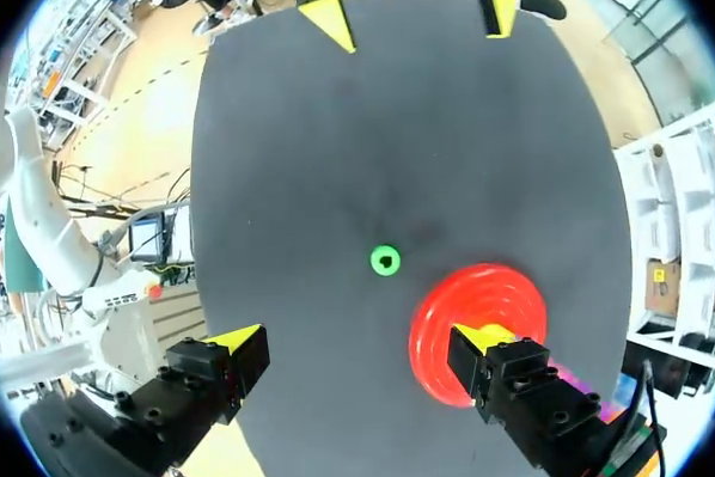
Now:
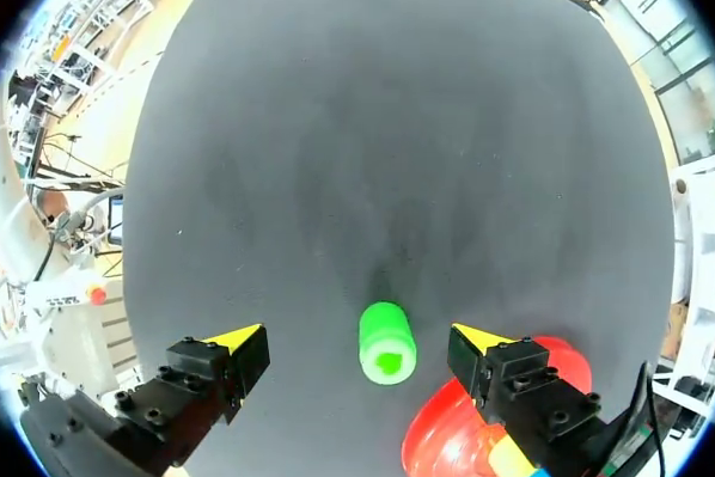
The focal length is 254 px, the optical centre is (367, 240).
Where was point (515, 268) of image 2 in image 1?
[458, 221]
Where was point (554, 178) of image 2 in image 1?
[480, 165]
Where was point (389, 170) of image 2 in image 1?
[377, 175]
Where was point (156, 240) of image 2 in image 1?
[230, 231]
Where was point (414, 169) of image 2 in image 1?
[391, 172]
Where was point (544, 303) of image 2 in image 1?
[483, 241]
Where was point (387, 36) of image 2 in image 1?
[368, 88]
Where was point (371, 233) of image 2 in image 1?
[371, 209]
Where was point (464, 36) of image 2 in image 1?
[417, 79]
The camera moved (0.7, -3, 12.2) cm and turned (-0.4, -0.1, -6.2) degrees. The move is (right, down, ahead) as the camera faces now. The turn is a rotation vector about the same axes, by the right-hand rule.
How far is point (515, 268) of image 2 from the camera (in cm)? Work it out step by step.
Same point in image 1: (458, 221)
Lens distortion: too large to triangulate
Depth ≈ 14.1 cm
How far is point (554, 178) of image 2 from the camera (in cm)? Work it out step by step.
Same point in image 1: (480, 165)
Lens distortion: too large to triangulate
Depth ≈ 14.1 cm
